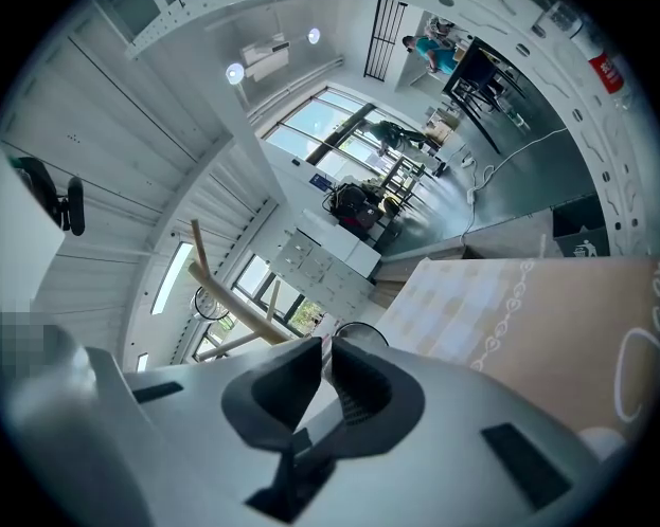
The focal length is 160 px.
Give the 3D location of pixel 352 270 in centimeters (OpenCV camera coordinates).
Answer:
(39.4, 12.2, 281.2)

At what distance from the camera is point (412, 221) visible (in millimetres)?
2347

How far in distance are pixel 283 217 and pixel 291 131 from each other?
2.87 meters

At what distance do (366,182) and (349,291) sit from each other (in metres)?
2.32

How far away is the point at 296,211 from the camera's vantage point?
3.31m

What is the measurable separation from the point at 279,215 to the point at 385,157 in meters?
3.26

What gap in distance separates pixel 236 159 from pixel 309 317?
3242mm

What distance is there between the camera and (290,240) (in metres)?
2.82

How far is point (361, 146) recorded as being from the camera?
150.62 inches

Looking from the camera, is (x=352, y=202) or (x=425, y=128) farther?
(x=425, y=128)

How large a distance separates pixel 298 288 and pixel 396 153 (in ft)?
14.38

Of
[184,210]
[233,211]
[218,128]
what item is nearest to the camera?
[218,128]

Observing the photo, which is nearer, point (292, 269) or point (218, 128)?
point (218, 128)

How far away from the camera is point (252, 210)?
9.761 feet

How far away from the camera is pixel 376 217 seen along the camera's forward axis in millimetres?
2595

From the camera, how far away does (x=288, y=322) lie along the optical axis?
3425mm

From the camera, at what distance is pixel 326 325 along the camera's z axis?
2.95m

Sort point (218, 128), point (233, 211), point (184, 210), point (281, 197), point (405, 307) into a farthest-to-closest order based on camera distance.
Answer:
point (281, 197) > point (233, 211) > point (184, 210) > point (218, 128) > point (405, 307)

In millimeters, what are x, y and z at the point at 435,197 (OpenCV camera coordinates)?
(1489, -920, 1919)

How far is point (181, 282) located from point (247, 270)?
57.63 inches

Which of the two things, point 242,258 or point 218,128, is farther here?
point 242,258

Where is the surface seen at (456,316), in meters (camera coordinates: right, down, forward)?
(0.186, 0.079, 0.196)

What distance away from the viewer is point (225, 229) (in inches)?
100.96
